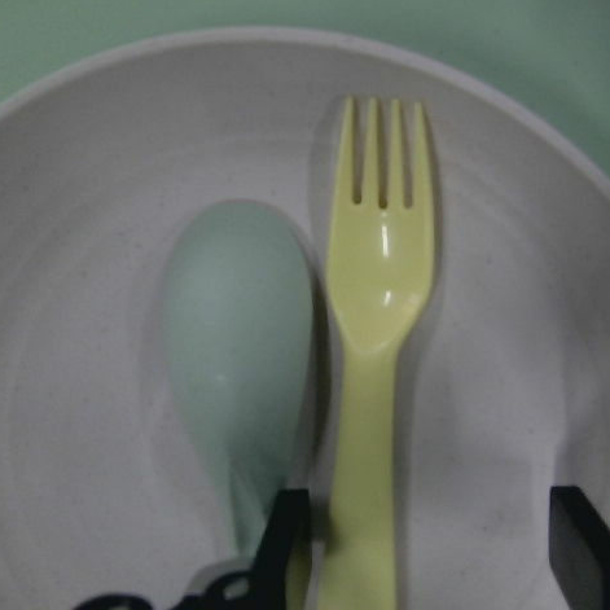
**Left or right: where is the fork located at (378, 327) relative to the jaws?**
left

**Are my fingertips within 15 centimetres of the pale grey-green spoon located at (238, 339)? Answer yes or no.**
yes

